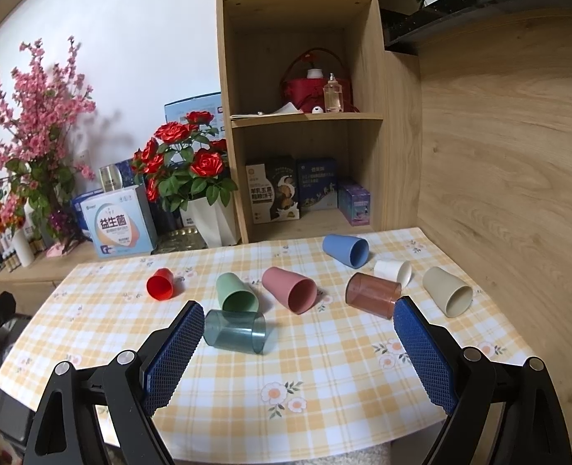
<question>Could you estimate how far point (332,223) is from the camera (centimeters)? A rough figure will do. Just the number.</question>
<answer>91</answer>
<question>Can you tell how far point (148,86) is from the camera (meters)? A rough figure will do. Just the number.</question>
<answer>0.84</answer>
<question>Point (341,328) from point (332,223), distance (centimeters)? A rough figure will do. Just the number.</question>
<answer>52</answer>
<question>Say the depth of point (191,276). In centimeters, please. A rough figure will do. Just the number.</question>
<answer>63</answer>
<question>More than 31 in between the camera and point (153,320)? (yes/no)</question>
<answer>no</answer>
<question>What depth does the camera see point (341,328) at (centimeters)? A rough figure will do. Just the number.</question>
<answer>43</answer>
